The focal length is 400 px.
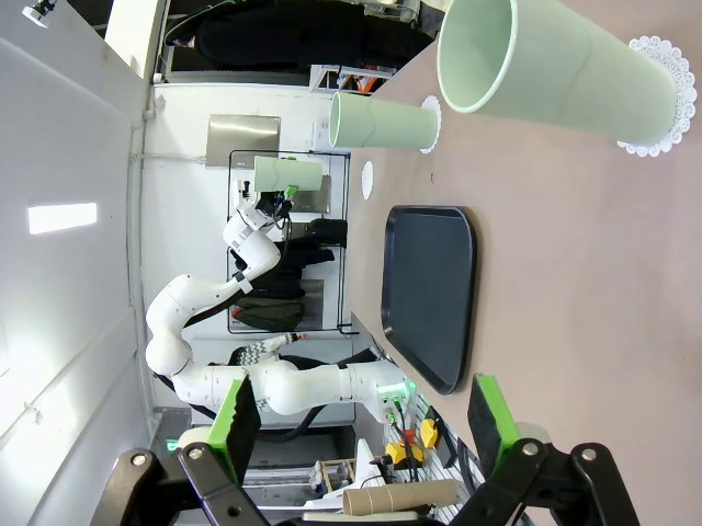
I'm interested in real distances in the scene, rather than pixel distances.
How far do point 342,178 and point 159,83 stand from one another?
2350mm

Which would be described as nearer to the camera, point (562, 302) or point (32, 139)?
point (562, 302)

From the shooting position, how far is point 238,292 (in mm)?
1092

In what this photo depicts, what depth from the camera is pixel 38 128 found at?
5.588 feet

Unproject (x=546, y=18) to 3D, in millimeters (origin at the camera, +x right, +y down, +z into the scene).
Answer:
(93, -124, 146)

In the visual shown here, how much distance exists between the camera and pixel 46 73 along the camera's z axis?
1.62 metres

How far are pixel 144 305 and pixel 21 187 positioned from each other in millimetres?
2566

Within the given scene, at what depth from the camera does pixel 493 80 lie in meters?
0.23

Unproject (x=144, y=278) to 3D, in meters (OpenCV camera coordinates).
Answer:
(-2.327, 0.034, 3.997)

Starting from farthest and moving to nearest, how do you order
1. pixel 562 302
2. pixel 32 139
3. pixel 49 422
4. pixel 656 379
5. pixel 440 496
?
pixel 49 422
pixel 32 139
pixel 440 496
pixel 562 302
pixel 656 379

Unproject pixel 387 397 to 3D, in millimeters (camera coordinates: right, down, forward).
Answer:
(91, 329, 1042)

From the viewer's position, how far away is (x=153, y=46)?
321.6 centimetres

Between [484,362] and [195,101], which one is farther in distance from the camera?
[195,101]

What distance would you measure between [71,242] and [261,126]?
240.8cm

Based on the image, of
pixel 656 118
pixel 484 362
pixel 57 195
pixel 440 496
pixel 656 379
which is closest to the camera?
pixel 656 118

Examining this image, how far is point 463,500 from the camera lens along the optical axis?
2.503ft

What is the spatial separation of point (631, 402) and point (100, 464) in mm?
3741

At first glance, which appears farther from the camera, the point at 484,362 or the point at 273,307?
the point at 273,307

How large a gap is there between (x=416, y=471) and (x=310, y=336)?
366.5 centimetres

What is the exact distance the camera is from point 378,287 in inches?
34.98

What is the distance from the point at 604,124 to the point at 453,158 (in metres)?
0.35

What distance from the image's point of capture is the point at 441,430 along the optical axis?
86.2 centimetres

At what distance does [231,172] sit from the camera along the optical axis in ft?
13.32
